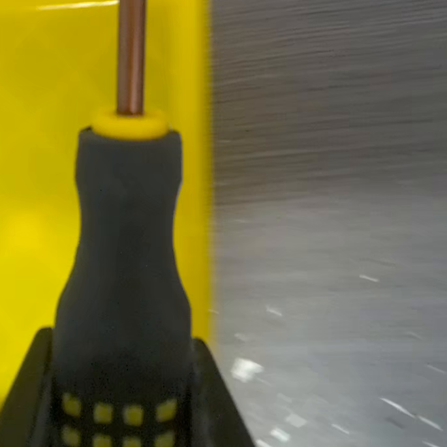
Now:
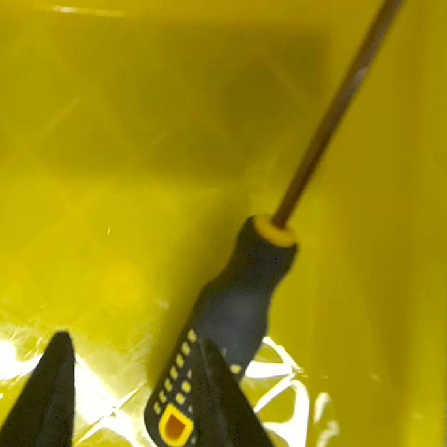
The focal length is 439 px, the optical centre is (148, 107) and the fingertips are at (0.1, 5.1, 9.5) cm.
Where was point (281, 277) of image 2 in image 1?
[176, 189]
